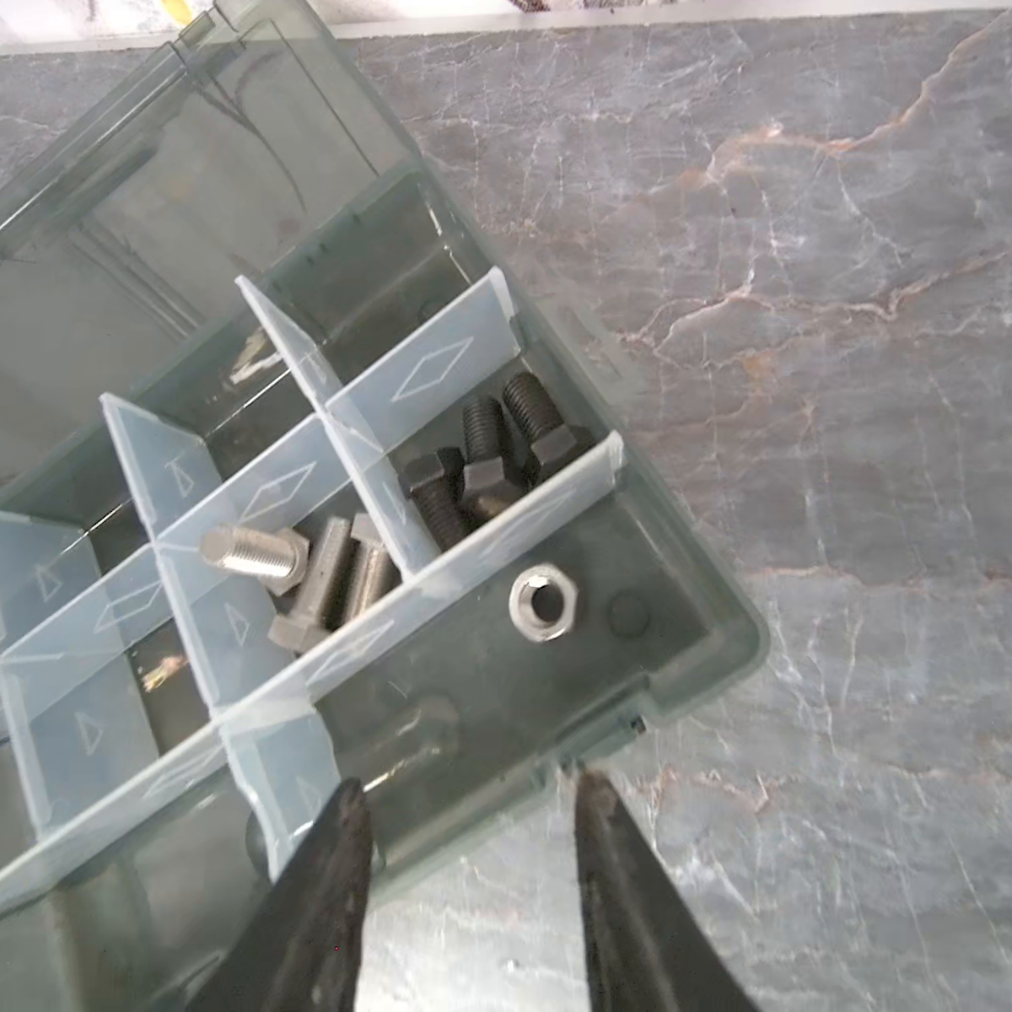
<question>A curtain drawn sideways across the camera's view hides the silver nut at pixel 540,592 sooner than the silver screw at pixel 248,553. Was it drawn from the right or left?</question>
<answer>right</answer>
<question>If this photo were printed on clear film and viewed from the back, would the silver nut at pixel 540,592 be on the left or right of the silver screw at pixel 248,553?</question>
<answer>left</answer>
